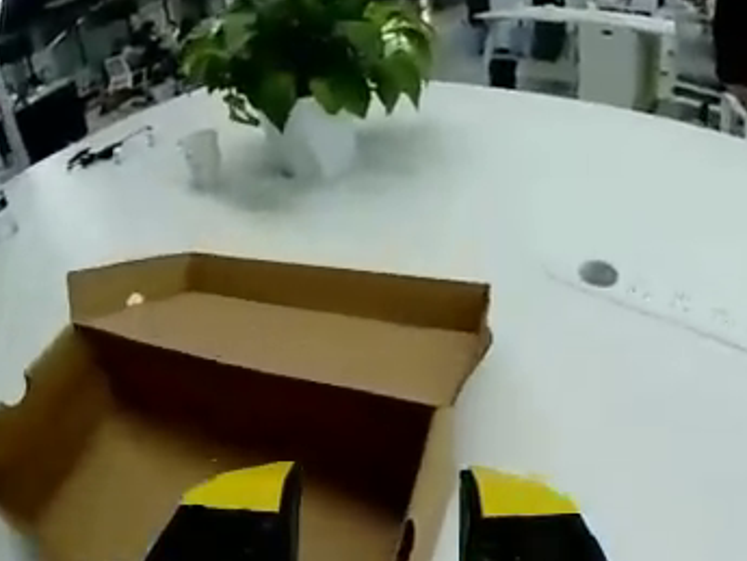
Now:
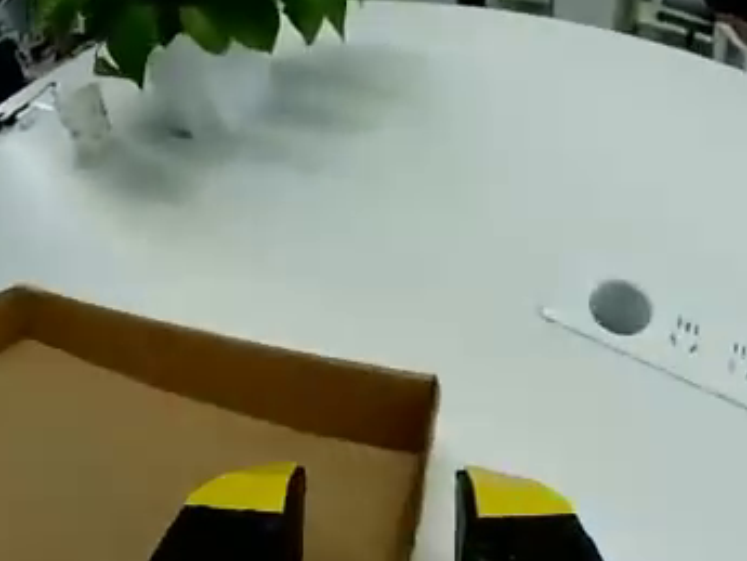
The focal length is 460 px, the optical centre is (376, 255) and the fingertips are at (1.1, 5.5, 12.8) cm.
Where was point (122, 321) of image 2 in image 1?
[272, 268]
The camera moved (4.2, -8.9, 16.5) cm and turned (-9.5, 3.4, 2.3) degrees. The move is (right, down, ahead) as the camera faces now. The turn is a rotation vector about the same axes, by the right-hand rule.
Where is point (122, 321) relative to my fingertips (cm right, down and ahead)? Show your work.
Same point in image 1: (272, 268)
Lens distortion: too large to triangulate
Estimated depth ≈ 22.5 cm
Right of the camera ≈ -14.1 cm
Down from the camera ≈ 3.7 cm
From the fingertips = (right, down, depth) - fingertips = (-14.1, 3.7, 22.5) - (1.1, 5.5, 12.8) = (-15.2, -1.8, 9.7) cm
Between the fingers? no
